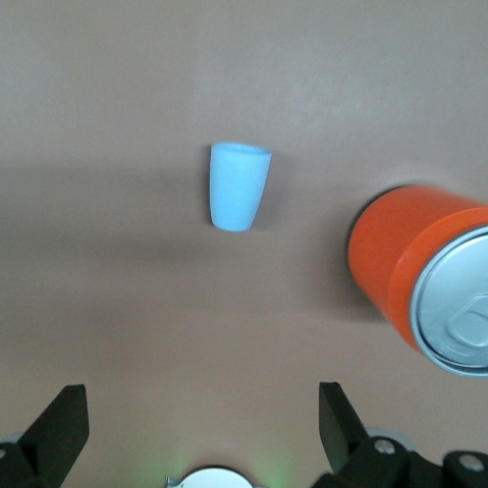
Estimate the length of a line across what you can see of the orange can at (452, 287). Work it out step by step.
Physical size ~ 17.1 cm
Edges: (431, 360), (478, 201)
Apparent size = sqrt((478 - 431)**2 + (360 - 201)**2) = 166 px
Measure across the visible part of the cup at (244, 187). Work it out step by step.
Physical size ~ 6.9 cm
Edges: (210, 185), (263, 189)
Apparent size = sqrt((263 - 210)**2 + (189 - 185)**2) = 53 px
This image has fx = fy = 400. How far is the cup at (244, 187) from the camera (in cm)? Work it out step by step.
Distance = focal length * physical size / apparent size = 400 * 6.9 / 53 = 52.1 cm
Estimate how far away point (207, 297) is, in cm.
61.0
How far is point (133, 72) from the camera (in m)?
0.518
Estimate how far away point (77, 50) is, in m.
0.512
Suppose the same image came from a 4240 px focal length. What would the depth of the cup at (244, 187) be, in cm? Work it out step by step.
Distance = focal length * physical size / apparent size = 4240 * 6.9 / 53 = 552.0 cm
